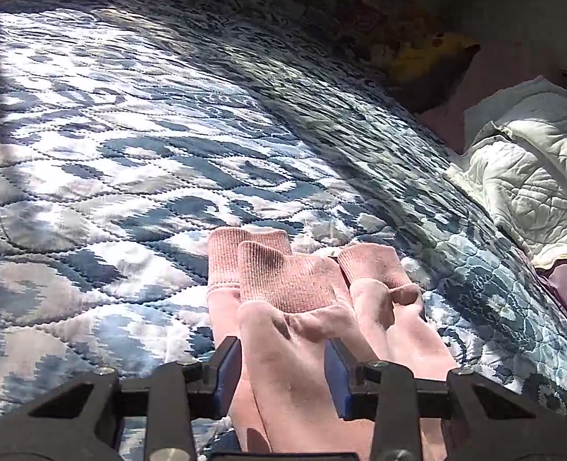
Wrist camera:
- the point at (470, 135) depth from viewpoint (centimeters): 112.1
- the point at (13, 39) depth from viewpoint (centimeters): 37.6
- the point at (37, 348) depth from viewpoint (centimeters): 14.5
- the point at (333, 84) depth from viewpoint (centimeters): 101.6
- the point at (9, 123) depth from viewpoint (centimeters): 25.0
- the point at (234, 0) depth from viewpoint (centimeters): 132.4
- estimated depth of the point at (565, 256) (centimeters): 66.8
